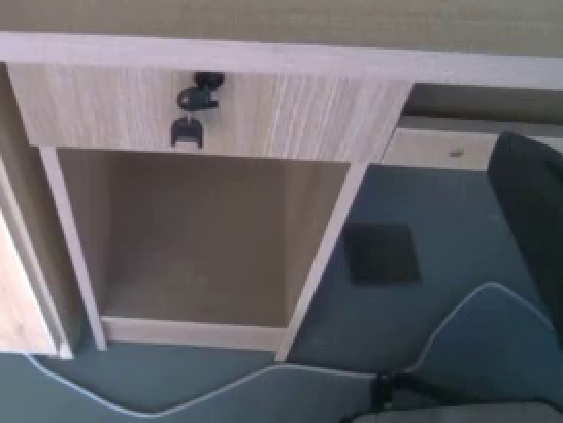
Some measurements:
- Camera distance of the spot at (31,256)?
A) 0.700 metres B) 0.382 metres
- A
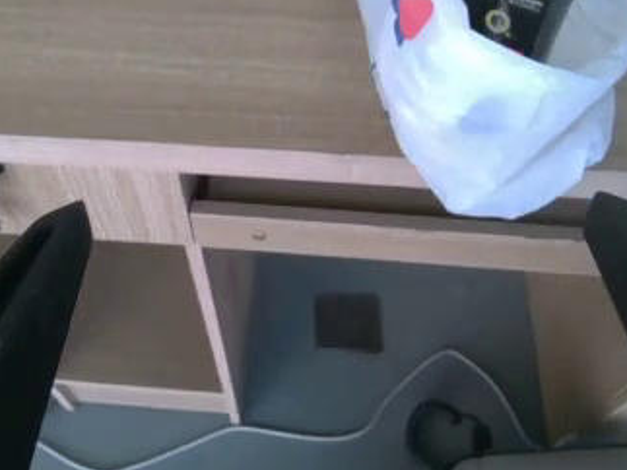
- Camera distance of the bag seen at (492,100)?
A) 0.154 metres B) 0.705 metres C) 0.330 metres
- C
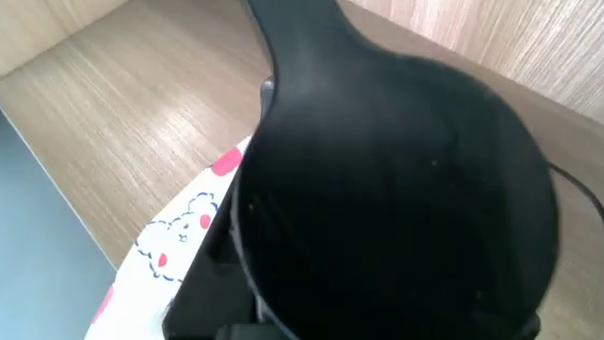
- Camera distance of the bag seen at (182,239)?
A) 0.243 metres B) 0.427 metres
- A
